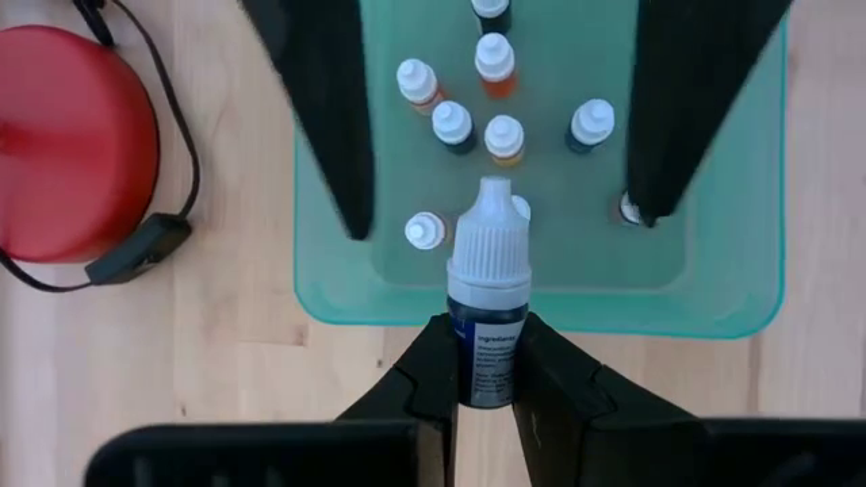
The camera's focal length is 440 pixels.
Input: Considering the location of the small food coloring bottle located at 422,92, what displacement along the camera's left/right, up/down and forward/back would the white cap located at 494,53 need to reach it?
Options: right: 1.3 in; down: 0.5 in; forward: 0.6 in | left: 1.3 in; down: 0.5 in; forward: 0.6 in
Output: left: 1.3 in; down: 0.5 in; forward: 0.6 in
Input: Does the width of the white cap located at 494,53 exceed 2 in?
Options: No | Yes
Output: No
